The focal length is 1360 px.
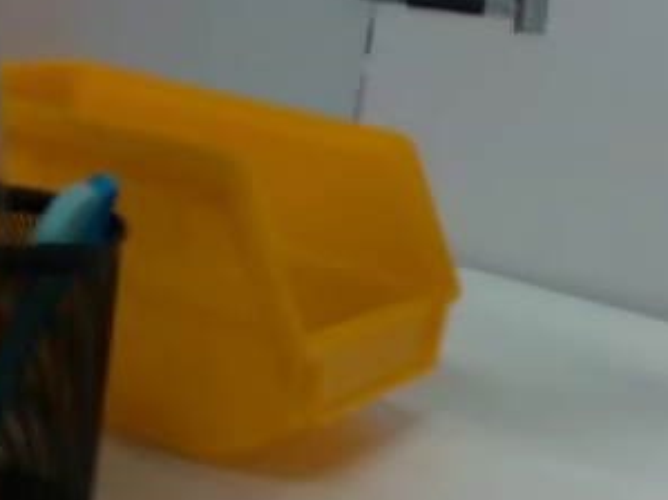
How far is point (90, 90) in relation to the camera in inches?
25.47

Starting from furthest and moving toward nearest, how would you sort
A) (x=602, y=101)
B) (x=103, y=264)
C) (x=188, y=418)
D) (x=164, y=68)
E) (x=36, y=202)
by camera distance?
(x=602, y=101) → (x=164, y=68) → (x=188, y=418) → (x=36, y=202) → (x=103, y=264)

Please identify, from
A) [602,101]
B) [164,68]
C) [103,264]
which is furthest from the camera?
[602,101]

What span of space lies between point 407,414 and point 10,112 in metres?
0.220

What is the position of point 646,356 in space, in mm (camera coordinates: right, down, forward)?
(174, 59, 763)

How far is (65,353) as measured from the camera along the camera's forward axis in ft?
1.281

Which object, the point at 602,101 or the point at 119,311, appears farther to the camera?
the point at 602,101

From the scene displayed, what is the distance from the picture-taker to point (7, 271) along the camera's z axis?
36.8 centimetres

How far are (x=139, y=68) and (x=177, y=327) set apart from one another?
0.254 m

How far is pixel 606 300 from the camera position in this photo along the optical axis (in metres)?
0.883

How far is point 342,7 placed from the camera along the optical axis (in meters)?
0.894

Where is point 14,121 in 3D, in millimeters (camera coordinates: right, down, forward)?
(-119, -48, 507)

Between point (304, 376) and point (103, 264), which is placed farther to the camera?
point (304, 376)

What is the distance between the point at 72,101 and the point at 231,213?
21.0cm

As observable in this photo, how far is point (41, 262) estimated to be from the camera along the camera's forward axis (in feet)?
1.218

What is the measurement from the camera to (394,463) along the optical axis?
54.3 cm

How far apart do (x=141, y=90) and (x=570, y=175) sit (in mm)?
345

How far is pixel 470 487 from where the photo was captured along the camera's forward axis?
53.0cm

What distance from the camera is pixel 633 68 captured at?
85.1cm

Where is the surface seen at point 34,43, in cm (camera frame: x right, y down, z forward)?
(-14.0, -9.7, 63.3)

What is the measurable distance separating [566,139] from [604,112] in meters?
0.030

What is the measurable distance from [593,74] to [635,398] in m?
0.260
